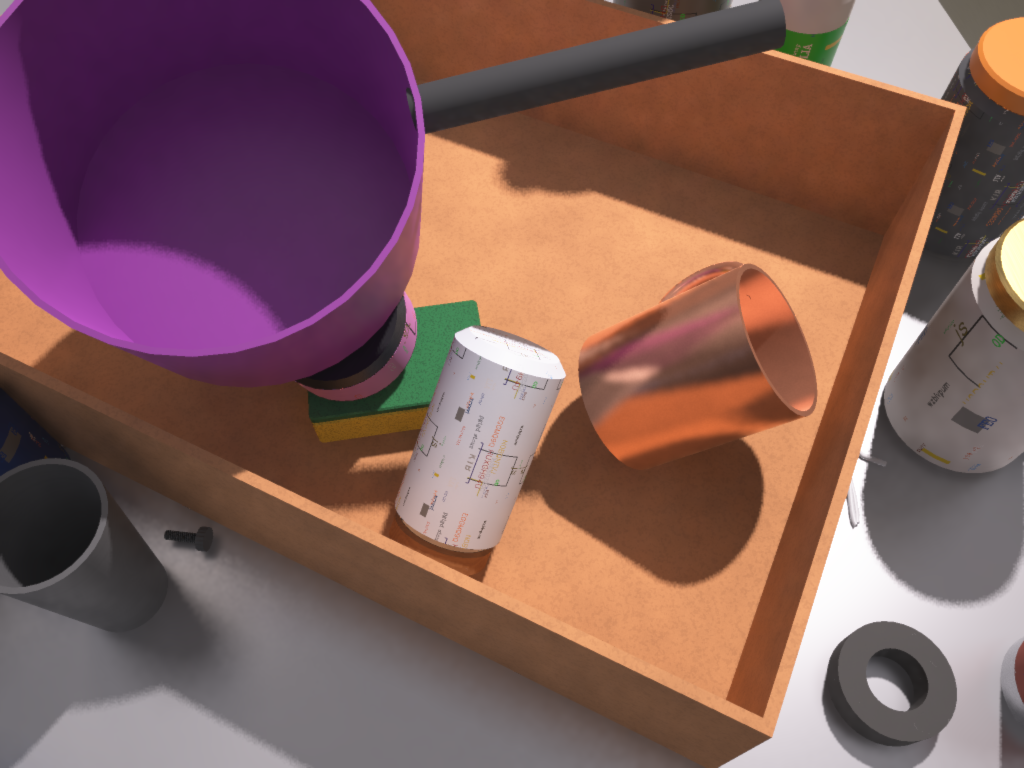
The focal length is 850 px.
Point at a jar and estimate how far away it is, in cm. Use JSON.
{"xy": [475, 446], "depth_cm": 43.0}
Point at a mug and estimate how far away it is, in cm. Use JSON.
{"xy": [698, 368], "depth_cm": 43.5}
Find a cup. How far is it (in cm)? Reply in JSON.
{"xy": [60, 533], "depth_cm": 45.5}
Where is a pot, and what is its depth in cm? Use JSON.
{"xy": [256, 165], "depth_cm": 48.6}
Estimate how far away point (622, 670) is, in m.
0.359
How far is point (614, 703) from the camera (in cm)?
41.8
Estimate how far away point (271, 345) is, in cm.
36.8
